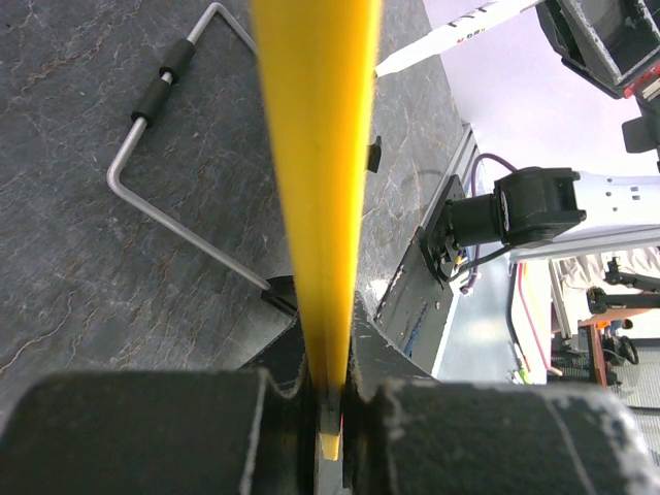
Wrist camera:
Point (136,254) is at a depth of 19cm.
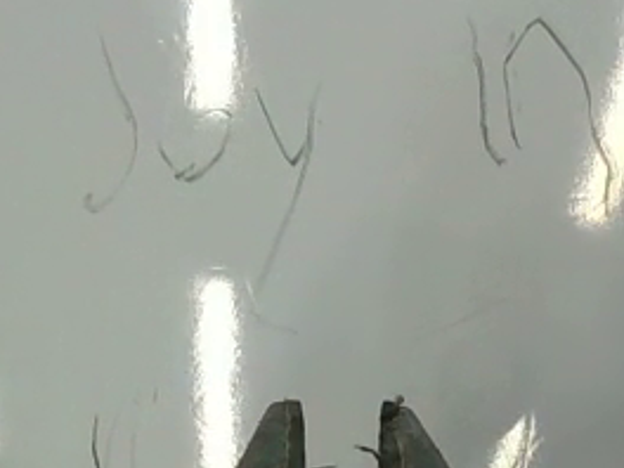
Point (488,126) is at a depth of 20cm.
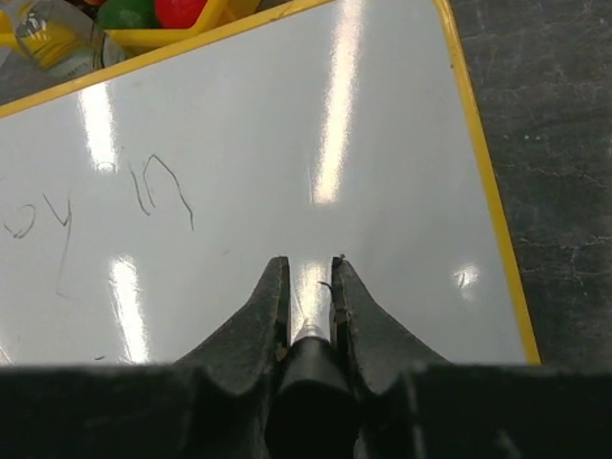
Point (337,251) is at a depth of 24cm.
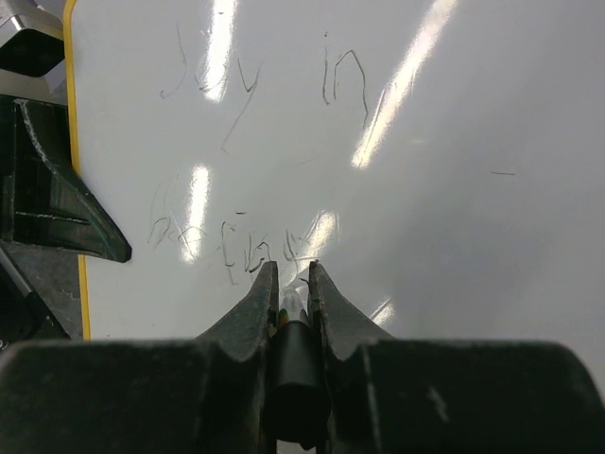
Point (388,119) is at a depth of 20cm.
